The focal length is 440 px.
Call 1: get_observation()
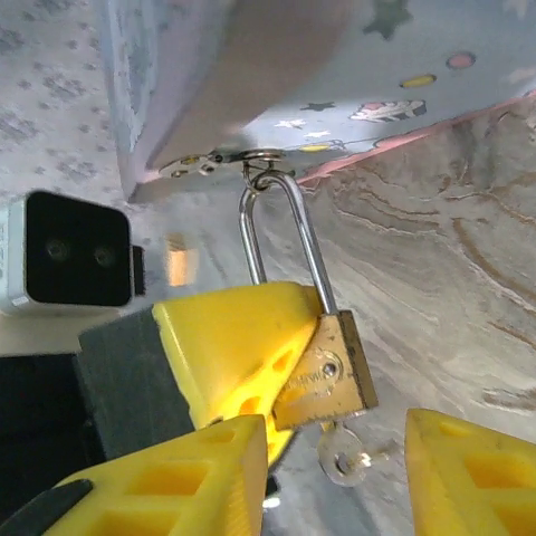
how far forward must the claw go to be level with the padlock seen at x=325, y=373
The padlock seen at x=325, y=373: 0.8 inches.
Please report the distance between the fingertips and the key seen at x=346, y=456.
approx 0.9 inches
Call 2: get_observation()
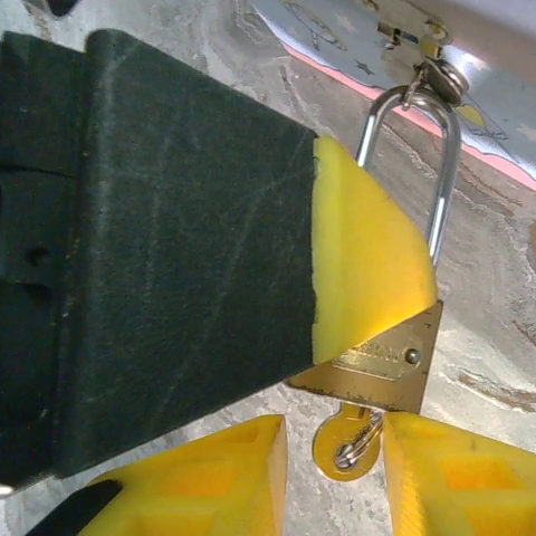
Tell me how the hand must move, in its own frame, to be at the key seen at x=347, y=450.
0.1 inches to the right, 0.3 inches down and 0.1 inches forward.
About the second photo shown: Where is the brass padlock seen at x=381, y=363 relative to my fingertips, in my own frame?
0.4 inches to the right, 0.6 inches up and 0.2 inches forward in the gripper frame.
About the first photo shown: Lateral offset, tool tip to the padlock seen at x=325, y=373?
Should be 0.1 inches to the left.
